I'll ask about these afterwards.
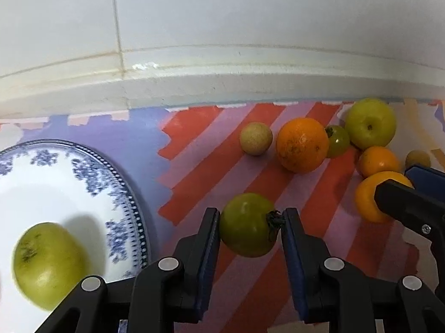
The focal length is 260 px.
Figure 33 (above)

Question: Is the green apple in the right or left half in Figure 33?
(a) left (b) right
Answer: (a) left

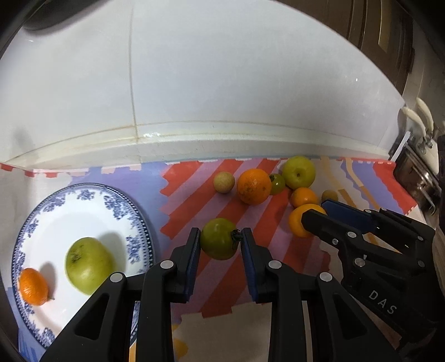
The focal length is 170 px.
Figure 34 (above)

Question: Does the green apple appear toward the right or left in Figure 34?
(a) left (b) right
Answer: (a) left

